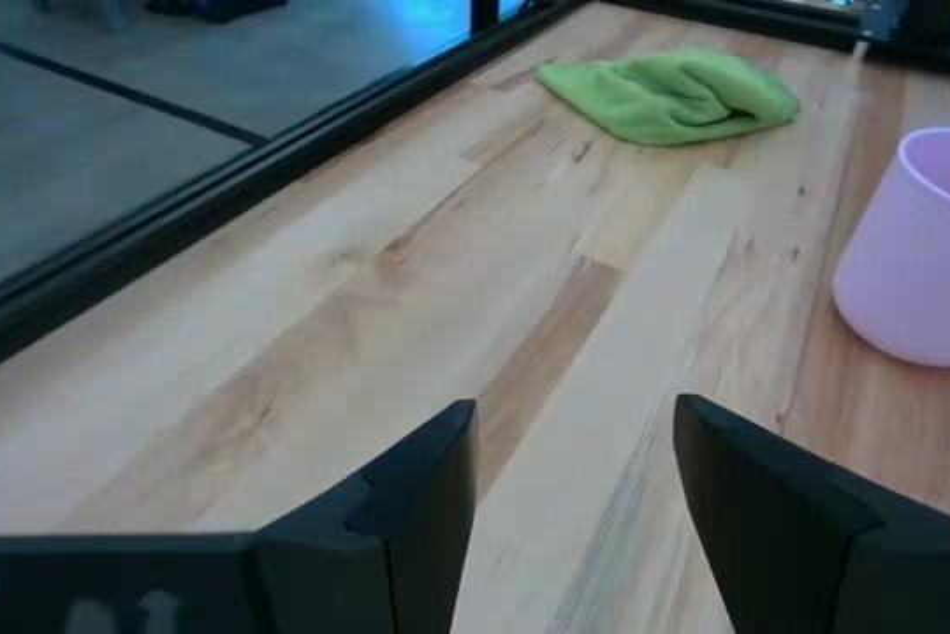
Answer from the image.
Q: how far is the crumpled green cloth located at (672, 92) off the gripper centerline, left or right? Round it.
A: right: 10 centimetres
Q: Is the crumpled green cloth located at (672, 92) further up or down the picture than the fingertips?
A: up
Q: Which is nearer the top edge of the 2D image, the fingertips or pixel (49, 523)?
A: the fingertips
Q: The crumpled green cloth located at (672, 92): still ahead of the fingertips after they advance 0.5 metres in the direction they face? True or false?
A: false
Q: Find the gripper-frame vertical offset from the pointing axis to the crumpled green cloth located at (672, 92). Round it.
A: up: 7 centimetres
